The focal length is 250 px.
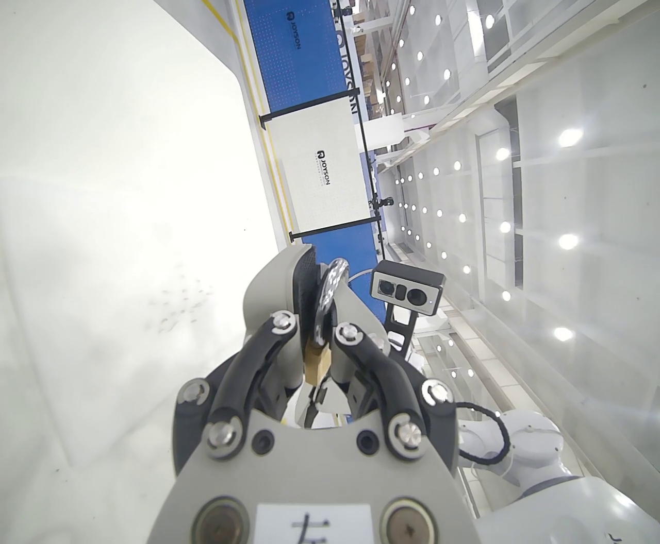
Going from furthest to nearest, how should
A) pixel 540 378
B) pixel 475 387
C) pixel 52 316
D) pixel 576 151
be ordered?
pixel 475 387, pixel 540 378, pixel 576 151, pixel 52 316

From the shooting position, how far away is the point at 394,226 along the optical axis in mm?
10317

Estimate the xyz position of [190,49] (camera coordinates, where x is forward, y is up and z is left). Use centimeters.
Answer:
(36.2, 35.0, 20.5)

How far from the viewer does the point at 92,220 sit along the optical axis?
0.633 ft

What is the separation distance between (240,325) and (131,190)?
10.00 inches

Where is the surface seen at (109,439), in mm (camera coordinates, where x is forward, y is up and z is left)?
(182, -134, 169)

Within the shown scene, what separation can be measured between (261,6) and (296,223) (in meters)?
2.335

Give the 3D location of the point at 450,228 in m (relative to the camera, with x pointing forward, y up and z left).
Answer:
(8.997, 1.591, -4.800)

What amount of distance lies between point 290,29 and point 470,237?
8173 millimetres

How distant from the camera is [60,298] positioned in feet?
0.536

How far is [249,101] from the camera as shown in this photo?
8.350ft

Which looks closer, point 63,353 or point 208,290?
point 63,353

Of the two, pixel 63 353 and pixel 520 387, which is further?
pixel 520 387

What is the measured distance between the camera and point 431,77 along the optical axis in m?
7.640

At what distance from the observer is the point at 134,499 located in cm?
19.1

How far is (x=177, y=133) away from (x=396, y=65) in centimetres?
1129.9

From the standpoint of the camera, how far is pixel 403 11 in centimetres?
735.4

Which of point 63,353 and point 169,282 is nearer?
point 63,353

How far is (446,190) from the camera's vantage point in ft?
29.134

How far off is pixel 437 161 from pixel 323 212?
7.961m

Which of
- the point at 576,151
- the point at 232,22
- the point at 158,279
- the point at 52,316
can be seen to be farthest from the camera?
the point at 576,151

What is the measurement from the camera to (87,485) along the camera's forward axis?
0.519 ft

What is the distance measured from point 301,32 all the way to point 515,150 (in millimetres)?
7141
